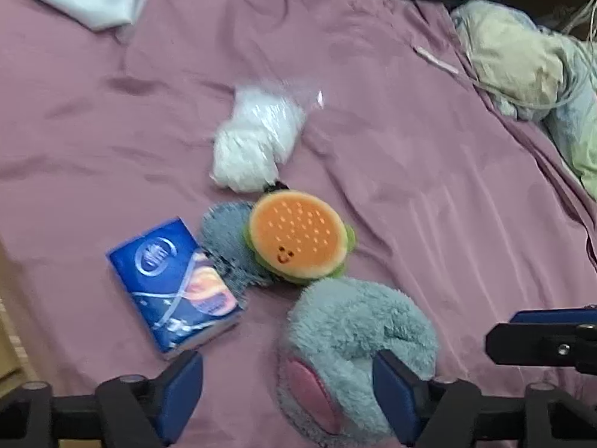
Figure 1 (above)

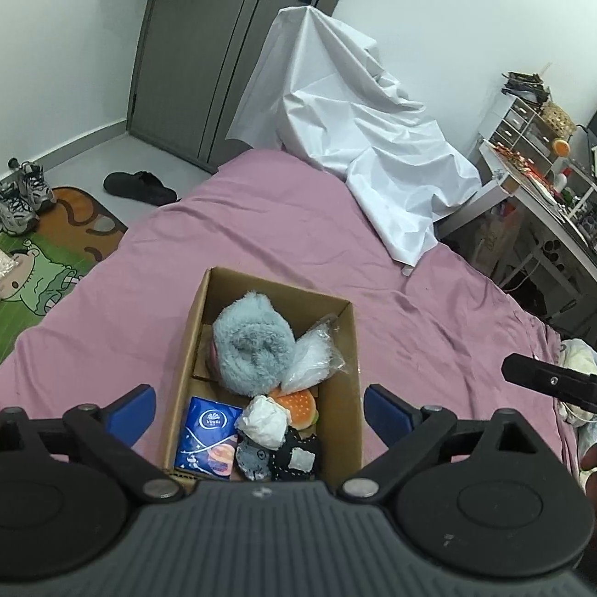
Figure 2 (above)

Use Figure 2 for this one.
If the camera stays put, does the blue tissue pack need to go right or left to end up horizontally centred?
Right.

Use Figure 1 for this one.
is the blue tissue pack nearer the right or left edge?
Left.

